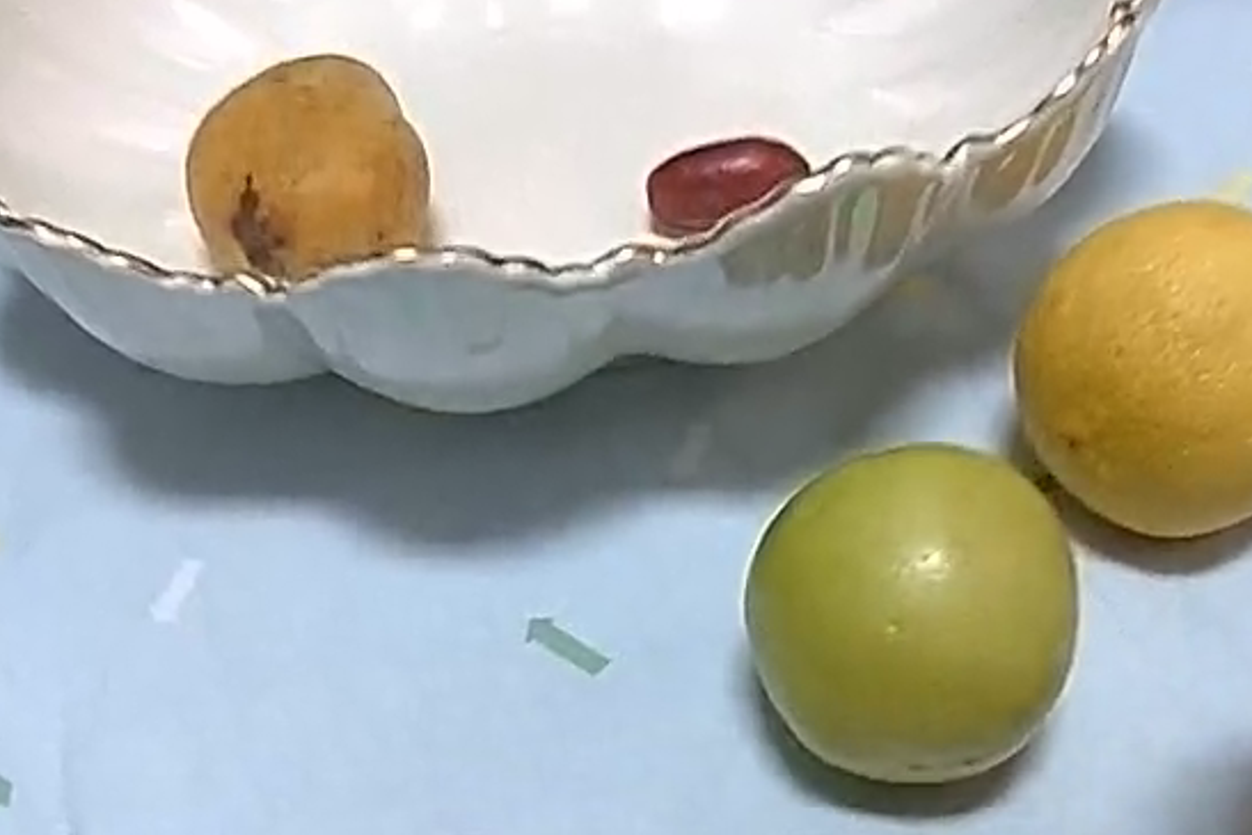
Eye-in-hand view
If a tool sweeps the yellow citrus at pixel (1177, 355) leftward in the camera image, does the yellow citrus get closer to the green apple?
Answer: Yes.
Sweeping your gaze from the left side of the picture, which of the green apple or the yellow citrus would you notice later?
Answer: The yellow citrus.
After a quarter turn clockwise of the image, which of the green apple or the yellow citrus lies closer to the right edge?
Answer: The yellow citrus.
